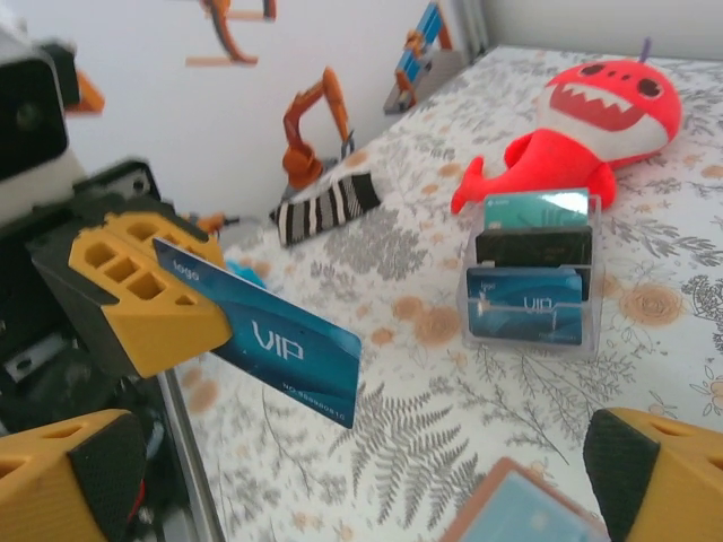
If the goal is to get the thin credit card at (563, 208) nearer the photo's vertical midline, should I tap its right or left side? right
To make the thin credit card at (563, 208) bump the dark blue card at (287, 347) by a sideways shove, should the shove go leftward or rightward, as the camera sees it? leftward
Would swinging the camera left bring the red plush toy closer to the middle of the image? no
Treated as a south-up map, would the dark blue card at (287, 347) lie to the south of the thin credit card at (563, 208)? no
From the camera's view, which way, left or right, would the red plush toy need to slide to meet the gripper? left
